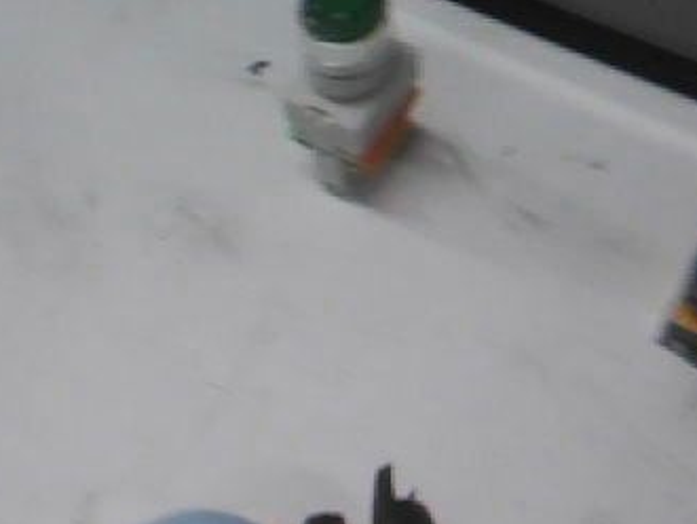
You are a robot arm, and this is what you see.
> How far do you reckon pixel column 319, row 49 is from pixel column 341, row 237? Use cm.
As the crow flies, pixel column 319, row 49 to pixel column 341, row 237 is 7.3 centimetres.
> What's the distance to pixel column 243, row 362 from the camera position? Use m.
From the lens, pixel column 243, row 362 is about 0.333 metres away.
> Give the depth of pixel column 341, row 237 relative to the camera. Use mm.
The depth of pixel column 341, row 237 is 352 millimetres.
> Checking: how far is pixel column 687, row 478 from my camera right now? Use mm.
Looking through the camera, pixel column 687, row 478 is about 303 millimetres away.
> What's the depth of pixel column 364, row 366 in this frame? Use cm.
The distance from the camera to pixel column 364, row 366 is 32.9 centimetres.
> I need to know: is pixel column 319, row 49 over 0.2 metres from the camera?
Yep
